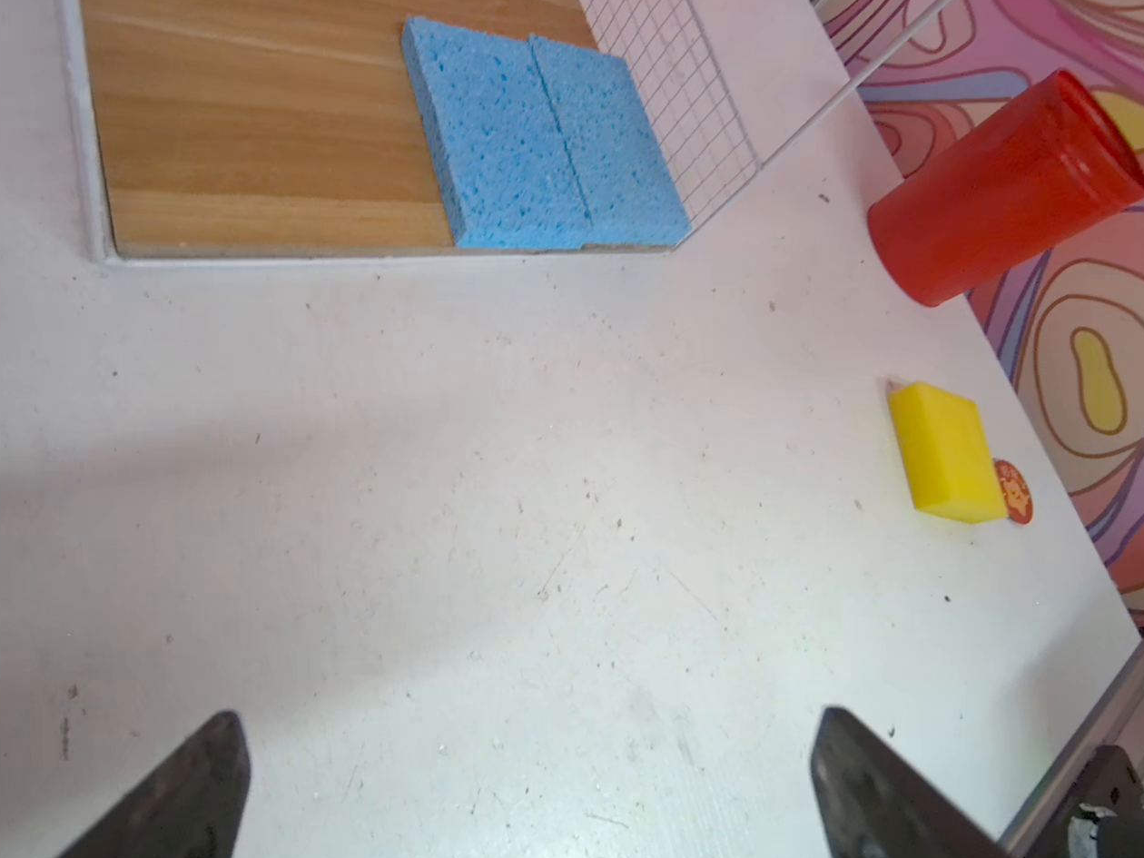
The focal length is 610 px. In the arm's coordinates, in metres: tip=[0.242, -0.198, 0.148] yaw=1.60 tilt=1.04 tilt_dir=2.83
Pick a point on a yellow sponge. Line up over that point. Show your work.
Yellow sponge: pixel (943, 449)
Going straight down, the gripper lands at: (316, 749)
Offset right in the picture ≈ 0.388 m
Offset up in the picture ≈ 0.165 m
Picture right, in the arm's axes = (cos(yaw), sin(yaw)) = (cos(1.60), sin(1.60)) = (-0.029, 1.000)
Picture up, in the arm's axes = (-sin(yaw), cos(yaw)) = (-1.000, -0.029)
Move = offset right * picture right + offset up * picture up = 0.388 * (-0.029, 1.000) + 0.165 * (-1.000, -0.029) = (-0.176, 0.383) m
Goal = tip + move = (0.242, -0.198) + (-0.176, 0.383) = (0.066, 0.185) m
Length of the move = sqrt((-0.176)^2 + 0.383^2) = 0.422 m
Lined up already (within 0.02 m)? 0.422 >= 0.02, so no
